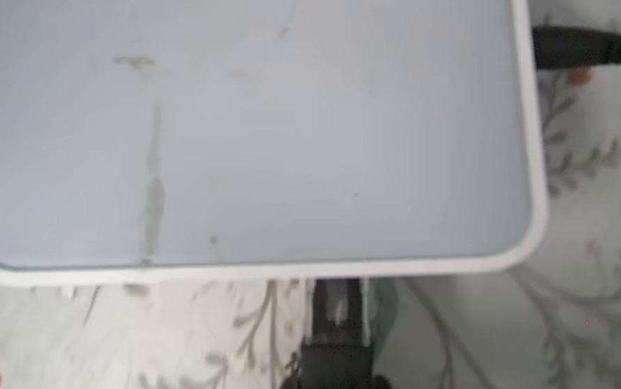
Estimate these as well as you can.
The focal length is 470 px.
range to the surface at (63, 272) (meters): 0.090
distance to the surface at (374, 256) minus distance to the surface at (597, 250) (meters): -0.023
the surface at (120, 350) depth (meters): 0.119
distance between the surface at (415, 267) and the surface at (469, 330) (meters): 0.037
